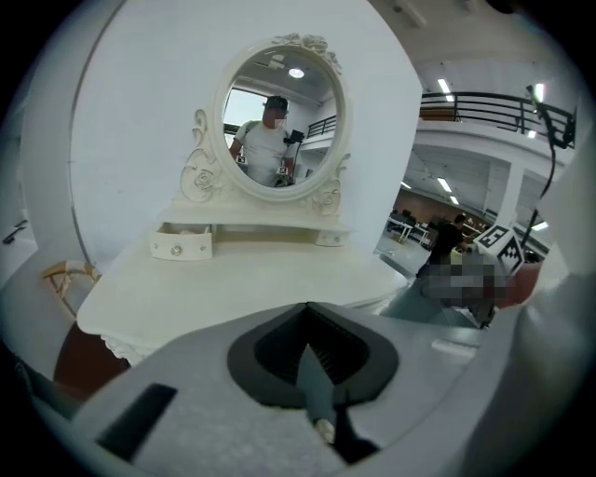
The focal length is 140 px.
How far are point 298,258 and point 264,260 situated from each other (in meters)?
0.123

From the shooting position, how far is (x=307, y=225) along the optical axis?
544 millimetres

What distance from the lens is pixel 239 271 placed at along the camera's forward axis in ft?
1.167

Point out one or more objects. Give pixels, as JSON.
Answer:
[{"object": "oval mirror", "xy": [281, 122]}]

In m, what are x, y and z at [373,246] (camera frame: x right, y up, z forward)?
(0.604, -0.075, 1.086)

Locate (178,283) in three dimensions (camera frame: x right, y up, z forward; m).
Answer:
(-0.279, -0.106, 0.253)

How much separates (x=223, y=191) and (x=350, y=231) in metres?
0.569

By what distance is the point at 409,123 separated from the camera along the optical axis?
0.661 metres

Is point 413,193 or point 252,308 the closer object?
point 252,308

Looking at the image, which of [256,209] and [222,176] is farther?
[256,209]

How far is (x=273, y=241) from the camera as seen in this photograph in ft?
1.793

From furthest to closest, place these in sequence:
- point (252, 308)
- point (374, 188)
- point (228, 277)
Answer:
point (374, 188)
point (228, 277)
point (252, 308)

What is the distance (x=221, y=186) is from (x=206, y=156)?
11.8 cm

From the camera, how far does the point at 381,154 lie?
68.2cm

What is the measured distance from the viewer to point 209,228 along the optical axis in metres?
0.389

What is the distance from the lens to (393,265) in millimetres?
2720

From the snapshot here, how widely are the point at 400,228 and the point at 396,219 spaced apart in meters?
0.408

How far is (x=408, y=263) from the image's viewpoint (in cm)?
302.5
